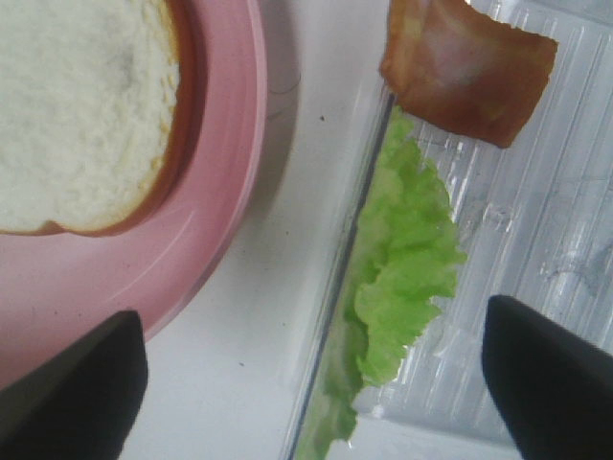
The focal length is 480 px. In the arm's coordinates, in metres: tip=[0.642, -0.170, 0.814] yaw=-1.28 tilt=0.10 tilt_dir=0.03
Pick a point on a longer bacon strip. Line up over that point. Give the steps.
Longer bacon strip: pixel (463, 71)
Spot straight below the gripper: (298, 242)
Offset right in the image ≈ 0.059 m
Offset up in the image ≈ 0.066 m
Image right, in the arm's axes = (cos(yaw), sin(yaw)) = (cos(-1.28), sin(-1.28)) = (0.287, -0.958)
Image up, in the arm's axes = (-sin(yaw), cos(yaw)) = (0.958, 0.287)
Move = offset right · image right + offset up · image up = 0.059 · (0.287, -0.958) + 0.066 · (0.958, 0.287) = (0.080, -0.038) m
Goal = tip + move = (0.642, -0.170) + (0.080, -0.038) = (0.722, -0.208) m
Distance to move = √(0.080² + (-0.038)²) = 0.089 m
Lined up before the move (within 0.02 m)? 0.089 ≥ 0.02, so no
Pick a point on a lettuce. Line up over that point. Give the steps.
Lettuce: pixel (405, 259)
Spot straight below the gripper: (298, 242)
Offset right in the image ≈ 0.041 m
Offset up in the image ≈ -0.003 m
Image right, in the arm's axes = (cos(yaw), sin(yaw)) = (cos(-1.28), sin(-1.28)) = (0.287, -0.958)
Image up, in the arm's axes = (-sin(yaw), cos(yaw)) = (0.958, 0.287)
Move = offset right · image right + offset up · image up = 0.041 · (0.287, -0.958) + (-0.003) · (0.958, 0.287) = (0.009, -0.040) m
Goal = tip + move = (0.642, -0.170) + (0.009, -0.040) = (0.651, -0.210) m
Distance to move = √(0.009² + (-0.040)²) = 0.041 m
Lined up before the move (within 0.02 m)? 0.041 ≥ 0.02, so no
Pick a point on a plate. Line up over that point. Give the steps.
Plate: pixel (64, 282)
Spot straight below the gripper: (298, 242)
Offset right in the image ≈ -0.087 m
Offset up in the image ≈ -0.013 m
Image right, in the arm's axes = (cos(yaw), sin(yaw)) = (cos(-1.28), sin(-1.28)) = (0.287, -0.958)
Image up, in the arm's axes = (-sin(yaw), cos(yaw)) = (0.958, 0.287)
Move = offset right · image right + offset up · image up = -0.087 · (0.287, -0.958) + (-0.013) · (0.958, 0.287) = (-0.037, 0.080) m
Goal = tip + move = (0.642, -0.170) + (-0.037, 0.080) = (0.605, -0.090) m
Distance to move = √((-0.037)² + 0.080²) = 0.088 m
Lined up before the move (within 0.02 m)? 0.088 ≥ 0.02, so no
